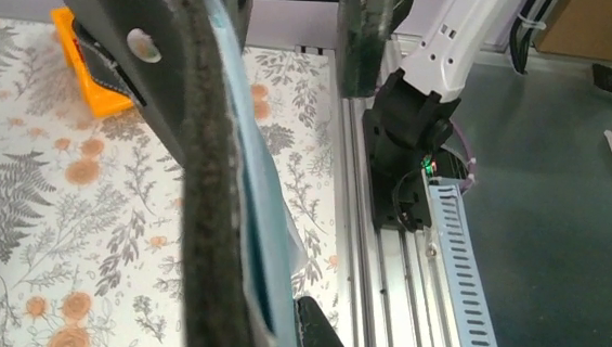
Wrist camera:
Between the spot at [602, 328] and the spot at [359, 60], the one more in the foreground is the spot at [359, 60].
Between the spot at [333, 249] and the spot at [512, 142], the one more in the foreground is the spot at [333, 249].
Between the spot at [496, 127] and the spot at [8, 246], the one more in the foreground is the spot at [8, 246].
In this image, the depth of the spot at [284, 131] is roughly 657 mm.
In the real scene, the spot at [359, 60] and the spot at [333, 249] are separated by 486 mm, point to point.
